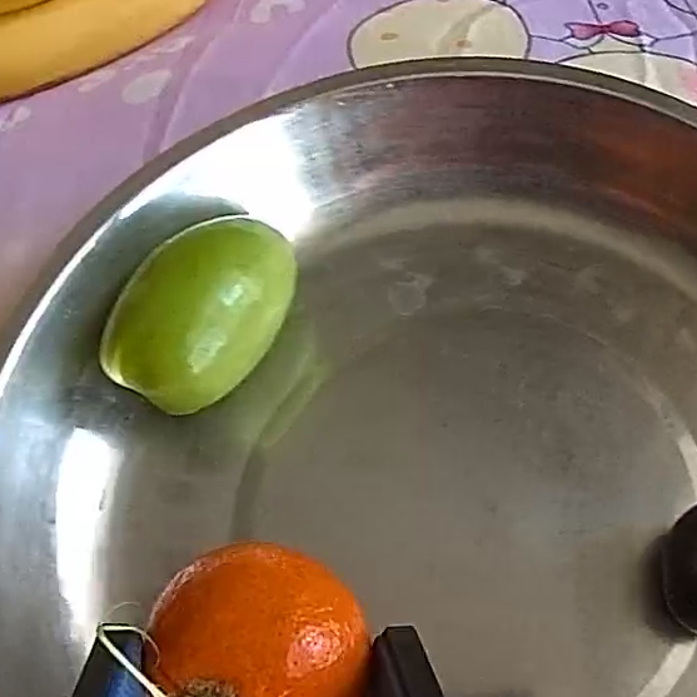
1. To centre the steel bowl seen at (484, 98), which direction would be counterproductive to pan, right or left?
left
2. Subtracting the camera distance of the green fruit seen at (199, 314) from that of the tangerine seen at (260, 650), is the result negative or positive?
negative
3. To centre the steel bowl seen at (484, 98) in view, should the wrist camera pan right or left?
right
